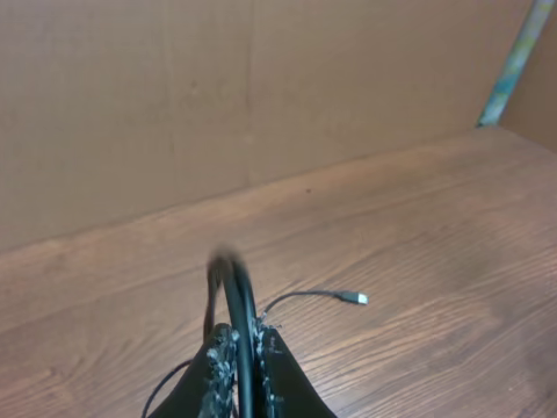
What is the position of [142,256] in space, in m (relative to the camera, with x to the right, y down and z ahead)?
(-0.228, 0.078, 0.613)

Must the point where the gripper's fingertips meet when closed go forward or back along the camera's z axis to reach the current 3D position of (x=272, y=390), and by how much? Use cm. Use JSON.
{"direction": "back", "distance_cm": 3.1}

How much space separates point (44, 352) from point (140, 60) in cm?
42.6

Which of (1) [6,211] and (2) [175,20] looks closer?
(2) [175,20]

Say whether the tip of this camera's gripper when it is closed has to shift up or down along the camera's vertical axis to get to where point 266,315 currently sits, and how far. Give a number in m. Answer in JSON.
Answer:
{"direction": "down", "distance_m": 0.118}

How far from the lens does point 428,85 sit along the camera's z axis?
33.88 inches

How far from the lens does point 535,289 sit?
24.14 inches

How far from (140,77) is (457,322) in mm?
586

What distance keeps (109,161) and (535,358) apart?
68.2 centimetres

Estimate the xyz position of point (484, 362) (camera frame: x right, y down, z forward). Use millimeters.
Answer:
(268, 201, 511)

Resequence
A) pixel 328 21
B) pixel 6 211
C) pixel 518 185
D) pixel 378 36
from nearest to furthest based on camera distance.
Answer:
pixel 6 211 → pixel 328 21 → pixel 378 36 → pixel 518 185

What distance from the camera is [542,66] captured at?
93.3cm

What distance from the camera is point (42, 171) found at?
560 millimetres

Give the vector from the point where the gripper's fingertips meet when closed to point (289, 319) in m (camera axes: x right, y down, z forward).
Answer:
(0.023, 0.124, 0.445)

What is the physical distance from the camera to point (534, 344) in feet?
1.762

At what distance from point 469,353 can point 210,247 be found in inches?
16.07

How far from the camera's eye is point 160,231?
25.99 inches

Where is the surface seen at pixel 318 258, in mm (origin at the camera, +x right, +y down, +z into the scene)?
(65, 82, 635)

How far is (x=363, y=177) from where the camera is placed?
831 millimetres

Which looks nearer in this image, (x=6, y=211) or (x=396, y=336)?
(x=396, y=336)

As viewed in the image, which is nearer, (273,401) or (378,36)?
(273,401)

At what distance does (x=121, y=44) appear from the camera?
20.26 inches

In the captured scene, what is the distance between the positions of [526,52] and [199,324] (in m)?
0.986

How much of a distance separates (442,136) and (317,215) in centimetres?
48.2

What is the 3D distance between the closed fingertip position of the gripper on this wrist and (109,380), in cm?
44.6

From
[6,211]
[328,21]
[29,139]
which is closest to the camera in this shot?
[29,139]

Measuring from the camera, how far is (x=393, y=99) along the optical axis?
32.79 inches
